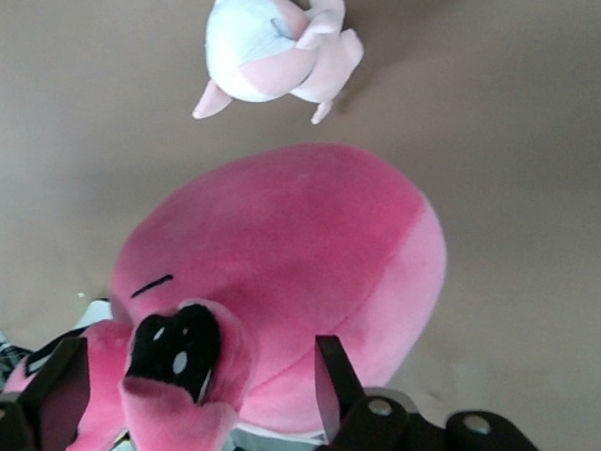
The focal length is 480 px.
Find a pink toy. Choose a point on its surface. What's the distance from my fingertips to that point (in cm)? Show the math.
Where the fingertips would meet: at (201, 351), depth ≈ 16.4 cm
Pink toy: at (297, 242), depth ≈ 18.0 cm
Ahead = object depth − fingertip depth = 18.0 − 16.4 = 1.6 cm
Right of the fingertips ≈ 3.5 cm
Down from the fingertips ≈ -3.5 cm
Straight-line distance = √(ahead² + right² + down²) = √(1.6² + 3.5² + (-3.5)²) = 5.2 cm
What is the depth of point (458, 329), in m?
0.648
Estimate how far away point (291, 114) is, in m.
0.615
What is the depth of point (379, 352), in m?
0.177
